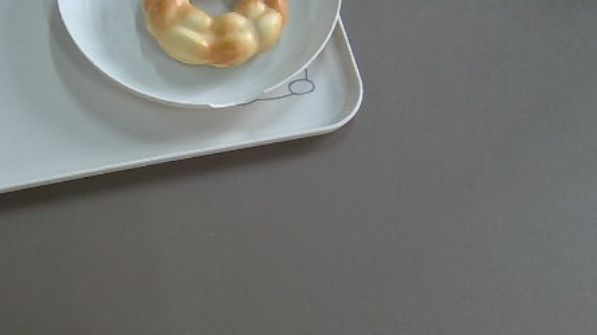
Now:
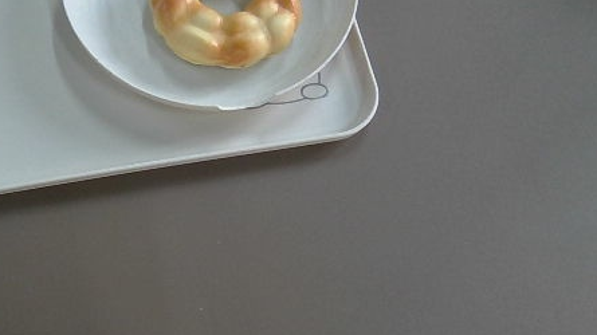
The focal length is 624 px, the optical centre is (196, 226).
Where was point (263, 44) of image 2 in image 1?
[251, 43]
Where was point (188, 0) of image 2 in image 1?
[178, 3]
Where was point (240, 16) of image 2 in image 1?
[229, 17]
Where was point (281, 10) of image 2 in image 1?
[267, 9]
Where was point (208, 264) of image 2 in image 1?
[203, 255]
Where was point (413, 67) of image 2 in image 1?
[396, 62]
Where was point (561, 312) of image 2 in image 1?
[539, 293]
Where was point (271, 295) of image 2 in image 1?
[263, 283]
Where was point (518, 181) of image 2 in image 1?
[497, 169]
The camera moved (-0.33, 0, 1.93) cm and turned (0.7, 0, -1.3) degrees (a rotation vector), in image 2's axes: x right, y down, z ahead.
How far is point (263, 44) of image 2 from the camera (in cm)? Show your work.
Match in image 1: (251, 43)
Lens distortion: small
Corrected for the turn = (251, 43) rotated by (-0.7, 0, 1.3) degrees = (255, 53)
Shift in y = 53 - 44 = 9 px, too small to triangulate
Estimated depth ~ 40.1 cm
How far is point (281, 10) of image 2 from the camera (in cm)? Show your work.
Match in image 1: (267, 9)
Lens distortion: small
Corrected for the turn = (267, 9) rotated by (-0.7, 0, 1.3) degrees = (272, 19)
Shift in x = 272 - 281 = -9 px, too small to triangulate
Estimated depth ~ 40.6 cm
